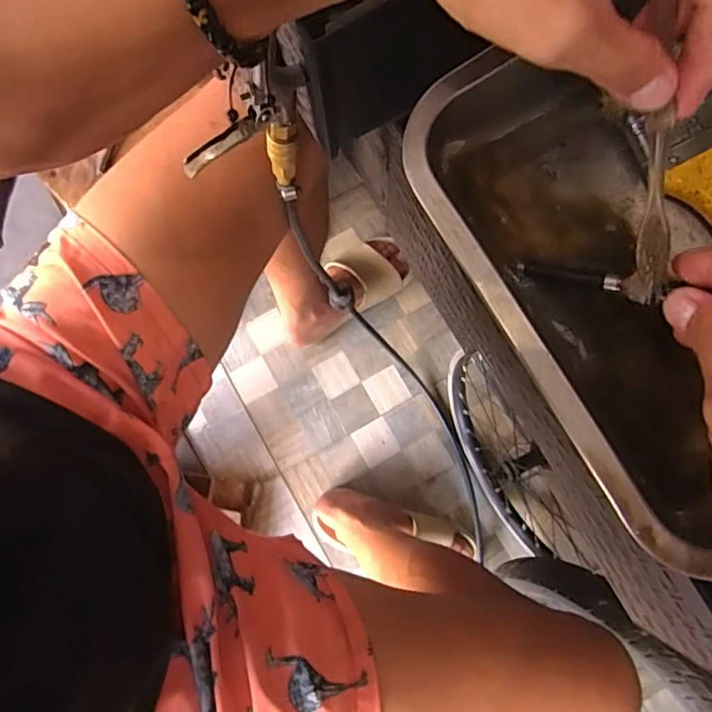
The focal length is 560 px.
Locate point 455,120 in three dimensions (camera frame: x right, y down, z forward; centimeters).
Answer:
(4.9, -11.7, 27.7)

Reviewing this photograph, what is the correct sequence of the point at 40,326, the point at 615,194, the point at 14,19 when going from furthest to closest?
the point at 40,326, the point at 615,194, the point at 14,19

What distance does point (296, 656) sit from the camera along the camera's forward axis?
1.371 ft

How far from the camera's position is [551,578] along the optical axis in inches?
26.82

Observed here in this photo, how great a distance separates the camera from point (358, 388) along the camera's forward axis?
100.5 centimetres

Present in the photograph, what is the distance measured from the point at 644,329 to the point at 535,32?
15.4 cm

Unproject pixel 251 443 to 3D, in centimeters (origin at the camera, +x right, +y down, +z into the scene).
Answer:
(-18.5, 15.6, 98.4)

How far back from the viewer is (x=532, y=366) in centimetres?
24.9

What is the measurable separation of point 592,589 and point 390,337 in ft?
1.733

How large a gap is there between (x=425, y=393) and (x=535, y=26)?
0.832 metres

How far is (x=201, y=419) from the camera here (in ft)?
3.237

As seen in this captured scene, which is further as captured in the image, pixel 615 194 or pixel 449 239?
pixel 615 194

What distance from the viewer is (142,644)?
1.119 feet

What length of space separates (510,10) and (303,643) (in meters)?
0.422

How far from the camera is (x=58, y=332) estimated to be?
0.438 metres

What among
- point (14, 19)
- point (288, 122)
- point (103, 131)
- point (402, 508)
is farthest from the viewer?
point (402, 508)

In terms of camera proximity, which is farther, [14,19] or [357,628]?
[357,628]

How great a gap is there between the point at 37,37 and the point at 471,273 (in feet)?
0.661

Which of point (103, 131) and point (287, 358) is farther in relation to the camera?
point (287, 358)

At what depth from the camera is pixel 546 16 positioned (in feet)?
0.616

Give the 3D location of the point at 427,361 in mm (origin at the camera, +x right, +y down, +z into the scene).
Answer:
(132, 10, 1018)

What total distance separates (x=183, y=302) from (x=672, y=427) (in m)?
0.376

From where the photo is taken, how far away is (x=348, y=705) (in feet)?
1.343
